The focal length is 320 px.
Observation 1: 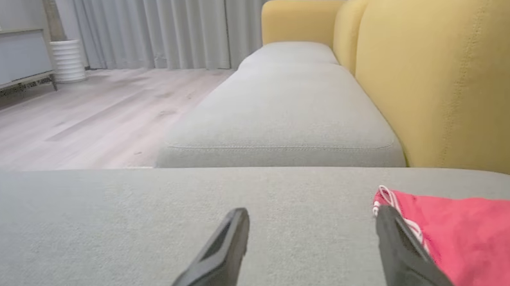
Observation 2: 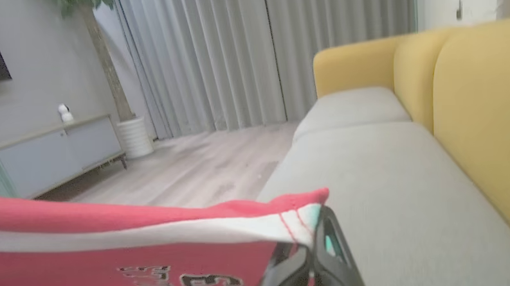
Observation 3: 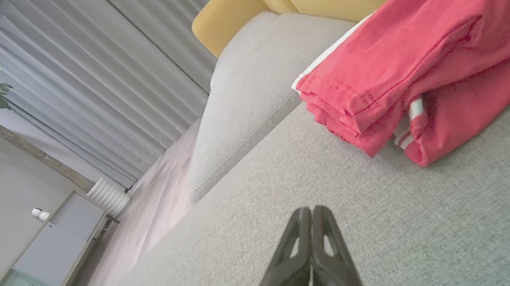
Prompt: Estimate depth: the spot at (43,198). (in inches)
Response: 130 inches

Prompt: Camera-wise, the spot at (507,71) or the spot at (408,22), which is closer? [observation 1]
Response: the spot at (507,71)

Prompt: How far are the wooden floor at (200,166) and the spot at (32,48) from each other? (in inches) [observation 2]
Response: 63 inches

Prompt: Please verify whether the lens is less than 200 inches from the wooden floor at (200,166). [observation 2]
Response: yes

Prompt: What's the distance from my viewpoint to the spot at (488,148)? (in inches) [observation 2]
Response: 26 inches

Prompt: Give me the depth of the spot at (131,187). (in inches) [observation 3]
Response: 170 inches

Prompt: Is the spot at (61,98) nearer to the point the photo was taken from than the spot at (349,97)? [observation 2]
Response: no

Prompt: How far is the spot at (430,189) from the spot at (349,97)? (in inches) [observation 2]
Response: 61 inches

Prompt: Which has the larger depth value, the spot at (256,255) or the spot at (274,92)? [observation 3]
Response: the spot at (274,92)

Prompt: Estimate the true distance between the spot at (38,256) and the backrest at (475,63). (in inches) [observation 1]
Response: 26 inches

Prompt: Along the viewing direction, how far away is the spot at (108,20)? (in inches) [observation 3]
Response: 146 inches

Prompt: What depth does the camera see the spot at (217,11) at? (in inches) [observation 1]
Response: 150 inches

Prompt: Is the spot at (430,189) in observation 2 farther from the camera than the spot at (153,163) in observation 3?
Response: no

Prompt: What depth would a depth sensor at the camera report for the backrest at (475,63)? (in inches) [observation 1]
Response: 20 inches

